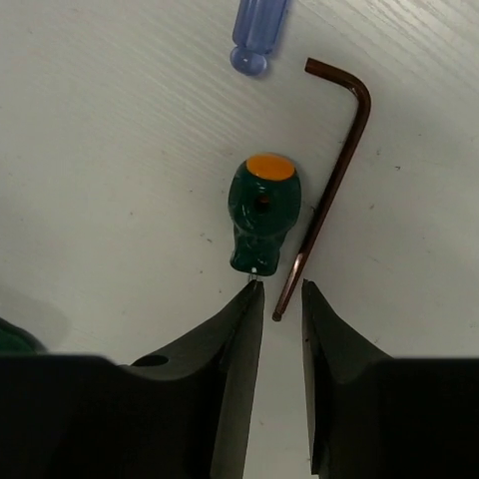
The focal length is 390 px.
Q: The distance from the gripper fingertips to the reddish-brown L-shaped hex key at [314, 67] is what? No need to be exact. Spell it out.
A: Four inches
